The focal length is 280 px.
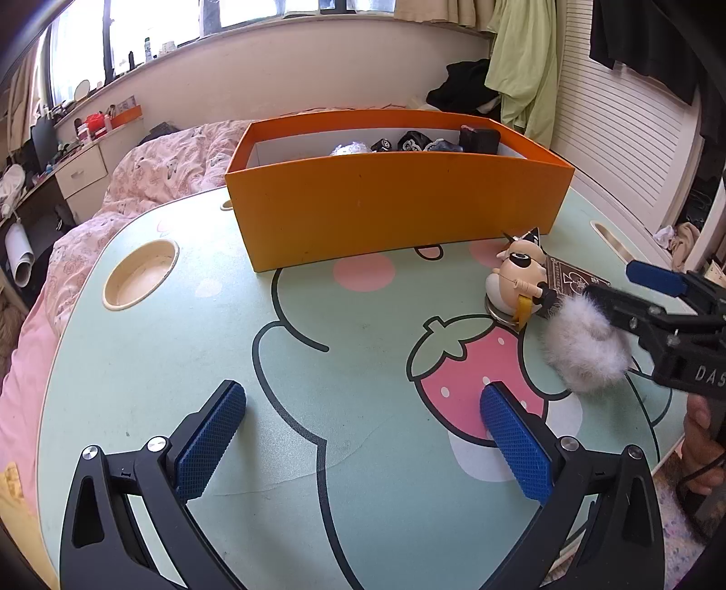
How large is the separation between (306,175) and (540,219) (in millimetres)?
178

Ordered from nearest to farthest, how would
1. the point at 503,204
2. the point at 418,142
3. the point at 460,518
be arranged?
the point at 460,518 < the point at 503,204 < the point at 418,142

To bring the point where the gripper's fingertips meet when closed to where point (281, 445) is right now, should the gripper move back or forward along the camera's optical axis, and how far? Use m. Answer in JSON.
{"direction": "back", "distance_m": 0.033}

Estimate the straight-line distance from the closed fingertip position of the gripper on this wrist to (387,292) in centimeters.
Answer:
4.9

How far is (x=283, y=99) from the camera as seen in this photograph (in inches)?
40.76

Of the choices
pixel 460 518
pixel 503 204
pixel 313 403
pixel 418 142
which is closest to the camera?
pixel 460 518

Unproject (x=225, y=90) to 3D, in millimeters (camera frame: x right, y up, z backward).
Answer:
(-646, 1025, -919)

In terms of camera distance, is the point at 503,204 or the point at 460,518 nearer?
the point at 460,518

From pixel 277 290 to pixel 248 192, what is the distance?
57mm

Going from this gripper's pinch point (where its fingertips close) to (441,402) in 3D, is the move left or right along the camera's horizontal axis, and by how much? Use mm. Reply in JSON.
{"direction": "right", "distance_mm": 35}

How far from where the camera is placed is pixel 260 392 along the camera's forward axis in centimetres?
11.3

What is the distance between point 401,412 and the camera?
4.26 inches

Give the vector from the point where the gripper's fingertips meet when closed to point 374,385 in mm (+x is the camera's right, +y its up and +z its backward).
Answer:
(6, 0, 14)

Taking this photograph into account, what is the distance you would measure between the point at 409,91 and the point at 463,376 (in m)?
1.476

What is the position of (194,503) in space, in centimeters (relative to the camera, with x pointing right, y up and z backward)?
(-6.7, -8.1, -7.6)

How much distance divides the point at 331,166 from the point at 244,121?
935 millimetres

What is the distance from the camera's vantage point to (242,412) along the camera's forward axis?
103 millimetres

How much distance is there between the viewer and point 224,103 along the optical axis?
3.184ft

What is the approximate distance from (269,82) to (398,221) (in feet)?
4.447

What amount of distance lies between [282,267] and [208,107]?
4.653 ft

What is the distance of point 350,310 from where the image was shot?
14.3 cm

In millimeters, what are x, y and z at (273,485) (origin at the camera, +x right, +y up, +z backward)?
(-33, -69, -86)

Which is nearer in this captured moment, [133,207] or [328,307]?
[328,307]

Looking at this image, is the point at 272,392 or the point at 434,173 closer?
the point at 272,392

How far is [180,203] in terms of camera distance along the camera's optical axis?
0.776 ft

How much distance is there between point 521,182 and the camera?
0.147 meters

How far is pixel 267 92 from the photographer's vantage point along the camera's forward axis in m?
0.990
